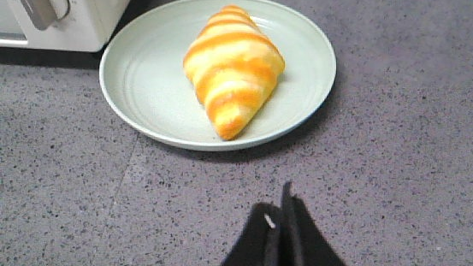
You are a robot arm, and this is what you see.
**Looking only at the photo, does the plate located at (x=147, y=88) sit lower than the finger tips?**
no

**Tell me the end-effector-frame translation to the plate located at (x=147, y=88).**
11.1 cm left, 3.1 cm down and 24.9 cm forward

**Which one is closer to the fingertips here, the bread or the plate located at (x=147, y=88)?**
bread

